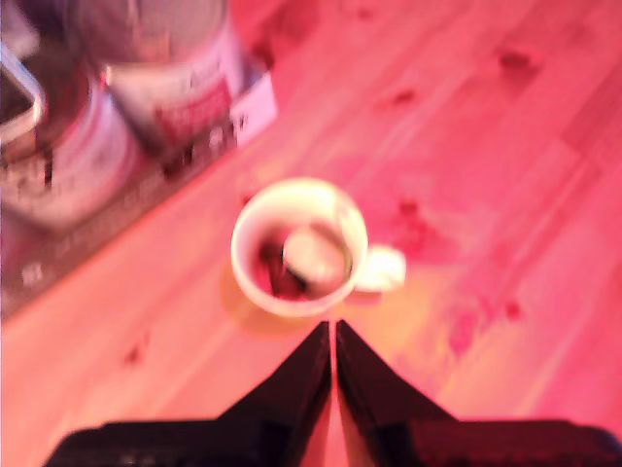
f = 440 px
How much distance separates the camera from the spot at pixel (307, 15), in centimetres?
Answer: The depth is 42.3 centimetres.
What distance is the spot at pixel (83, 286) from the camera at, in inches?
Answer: About 13.3 inches from the camera.
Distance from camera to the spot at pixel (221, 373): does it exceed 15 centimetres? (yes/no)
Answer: Yes.
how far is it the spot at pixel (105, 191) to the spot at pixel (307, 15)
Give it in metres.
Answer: approx 0.259 metres
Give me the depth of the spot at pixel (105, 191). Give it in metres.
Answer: Roughly 0.297 metres.
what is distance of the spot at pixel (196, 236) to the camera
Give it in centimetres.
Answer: 35.0 centimetres or so.
